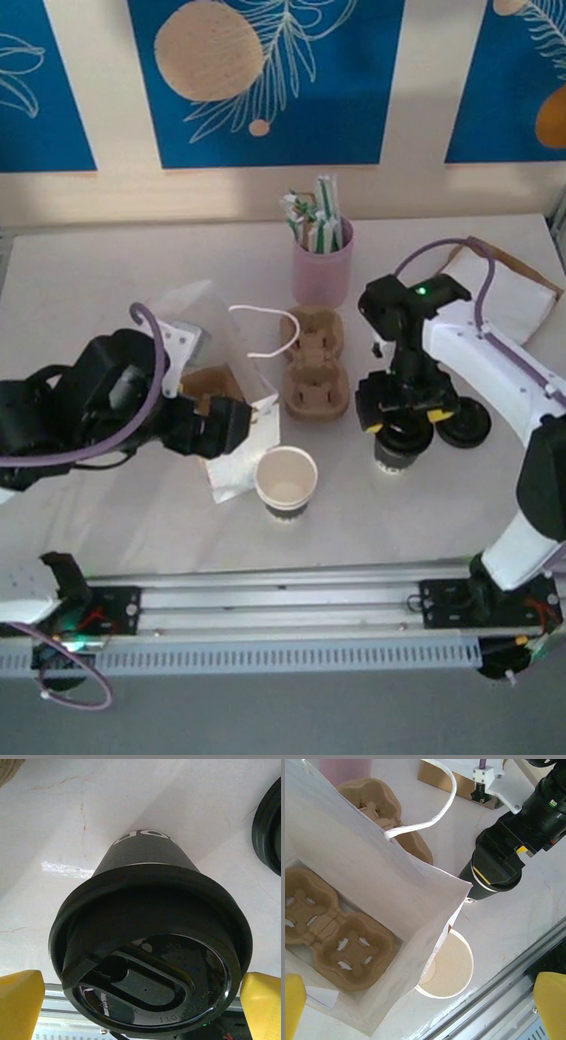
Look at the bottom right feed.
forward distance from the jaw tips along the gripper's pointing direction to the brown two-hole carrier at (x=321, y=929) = 212 mm.
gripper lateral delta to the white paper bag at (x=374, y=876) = 46 mm to the left.
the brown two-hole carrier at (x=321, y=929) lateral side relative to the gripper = Left.
